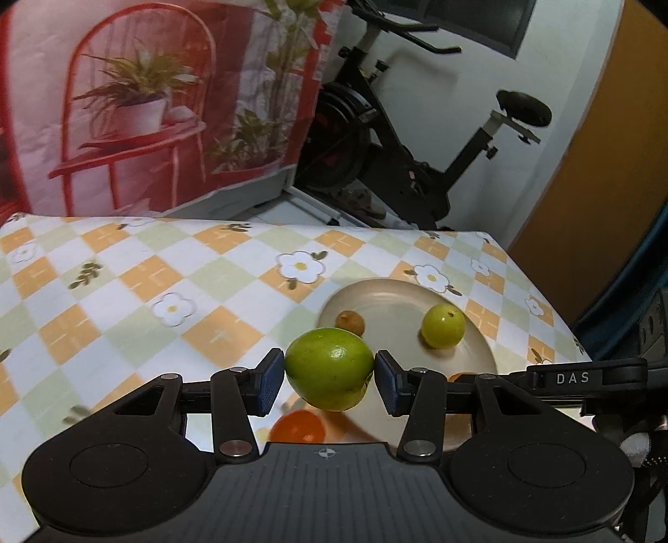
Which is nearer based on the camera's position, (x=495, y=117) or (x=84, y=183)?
(x=84, y=183)

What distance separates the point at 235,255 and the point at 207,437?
0.216 meters

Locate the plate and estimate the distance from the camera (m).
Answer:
(480, 355), 0.308 m

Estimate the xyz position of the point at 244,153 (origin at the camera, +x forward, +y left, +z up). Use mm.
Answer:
(973, 279, 436)

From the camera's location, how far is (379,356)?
0.139m

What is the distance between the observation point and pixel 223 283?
32.1cm

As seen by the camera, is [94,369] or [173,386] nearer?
[173,386]

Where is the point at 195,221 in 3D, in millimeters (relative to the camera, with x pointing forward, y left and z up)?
(393, 179, 83)

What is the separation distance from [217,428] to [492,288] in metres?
0.468

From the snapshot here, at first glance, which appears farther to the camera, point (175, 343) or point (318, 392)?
point (175, 343)

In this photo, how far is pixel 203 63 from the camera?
24.12 inches

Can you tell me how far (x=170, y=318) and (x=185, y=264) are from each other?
78mm

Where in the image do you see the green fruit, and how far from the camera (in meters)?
(329, 368), 0.140 meters

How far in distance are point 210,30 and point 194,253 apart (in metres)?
0.648

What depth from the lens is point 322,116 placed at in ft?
3.869

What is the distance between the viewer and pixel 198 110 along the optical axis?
27.88 inches

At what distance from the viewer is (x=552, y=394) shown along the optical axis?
13.9 cm

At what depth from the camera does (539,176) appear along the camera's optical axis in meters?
1.069

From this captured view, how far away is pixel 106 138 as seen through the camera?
1.727ft
